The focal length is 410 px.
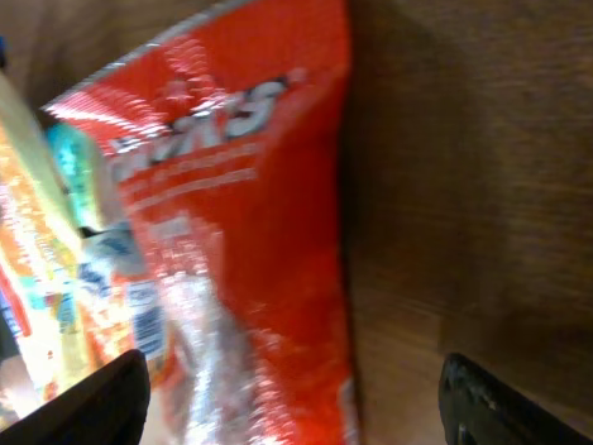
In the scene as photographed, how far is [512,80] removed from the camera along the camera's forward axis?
84mm

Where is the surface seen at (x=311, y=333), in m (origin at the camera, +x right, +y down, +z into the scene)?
(0.004, 0.028, 0.104)

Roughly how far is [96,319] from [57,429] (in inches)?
5.89

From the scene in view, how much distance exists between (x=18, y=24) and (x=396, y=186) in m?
0.33

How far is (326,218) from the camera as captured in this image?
10.6cm

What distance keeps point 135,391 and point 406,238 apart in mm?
74

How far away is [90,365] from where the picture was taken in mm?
207

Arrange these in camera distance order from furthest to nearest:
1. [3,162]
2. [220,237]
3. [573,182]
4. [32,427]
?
[3,162] → [220,237] → [573,182] → [32,427]

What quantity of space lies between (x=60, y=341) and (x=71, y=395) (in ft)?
0.56

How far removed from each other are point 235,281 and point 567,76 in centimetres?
8.2

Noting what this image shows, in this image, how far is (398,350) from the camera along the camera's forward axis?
11.8 cm

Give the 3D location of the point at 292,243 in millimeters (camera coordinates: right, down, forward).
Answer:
(-1, 5, 101)

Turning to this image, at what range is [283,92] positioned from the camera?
0.10m

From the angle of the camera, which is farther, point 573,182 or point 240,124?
point 240,124

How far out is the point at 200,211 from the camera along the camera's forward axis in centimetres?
10.7

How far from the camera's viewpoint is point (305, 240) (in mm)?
102

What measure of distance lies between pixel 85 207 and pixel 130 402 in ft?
0.42

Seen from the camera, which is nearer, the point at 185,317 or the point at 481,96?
the point at 481,96

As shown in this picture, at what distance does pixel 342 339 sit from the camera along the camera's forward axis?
110mm

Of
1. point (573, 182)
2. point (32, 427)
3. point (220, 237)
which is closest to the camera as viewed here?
point (32, 427)

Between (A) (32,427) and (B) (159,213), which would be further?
(B) (159,213)

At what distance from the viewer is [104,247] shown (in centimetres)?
18.6

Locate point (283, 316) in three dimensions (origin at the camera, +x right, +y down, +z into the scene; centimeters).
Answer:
(-0.3, 2.3, 10.2)
